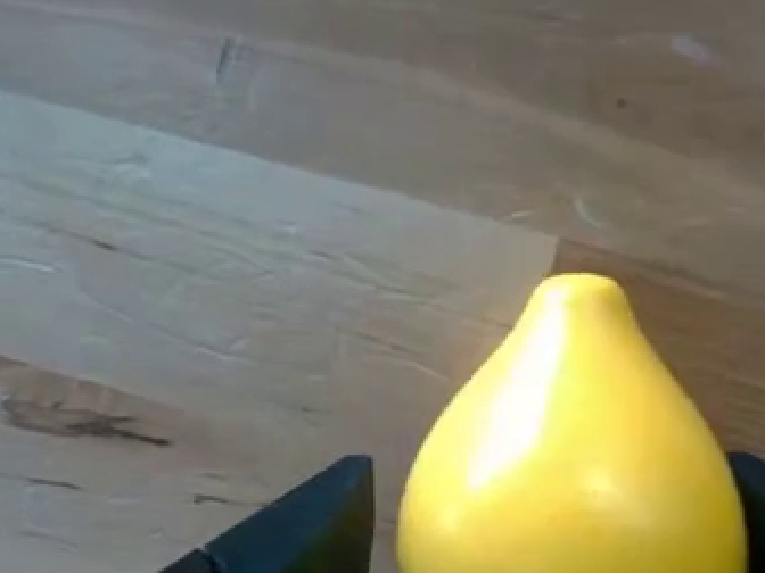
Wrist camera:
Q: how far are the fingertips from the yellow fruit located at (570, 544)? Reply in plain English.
roughly 3.2 centimetres
